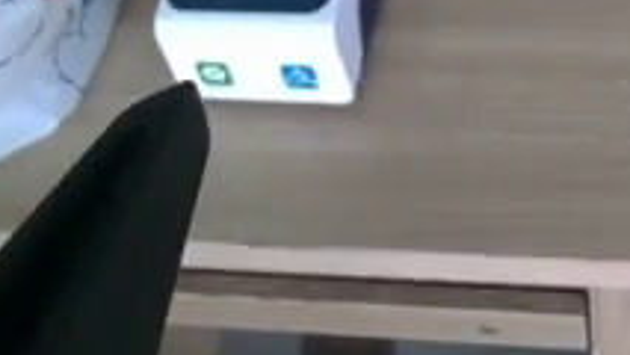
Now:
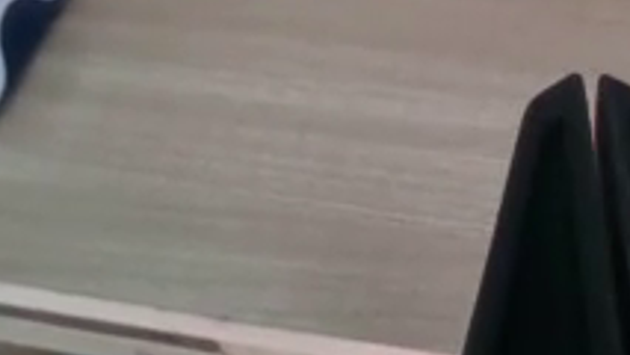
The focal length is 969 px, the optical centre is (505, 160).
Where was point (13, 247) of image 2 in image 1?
[422, 215]
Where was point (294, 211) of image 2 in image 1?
out of view
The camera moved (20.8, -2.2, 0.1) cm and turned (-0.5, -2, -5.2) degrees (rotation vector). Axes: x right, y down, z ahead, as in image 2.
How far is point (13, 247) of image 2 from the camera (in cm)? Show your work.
In image 1: (422, 215)
Lens distortion: small
Without the rotation = (422, 215) rotated by (0.5, 2, 5.2) degrees = (452, 200)
Parallax in x = 452 − 13 = 439 px
Pixels from centre = 452 − 505 = -53 px
Depth = (focal length × move right − pixels from centre × move ahead) ÷ parallax = (969 × 20.8 − (-53) × 0.1) ÷ 439 = (20155.2 − (-5.3)) ÷ 439 = 20160.5 ÷ 439 = 45.9 cm
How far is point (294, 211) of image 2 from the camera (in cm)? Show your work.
In image 1: out of view, so can't triangulate
Estimated depth ≈ 46.2 cm
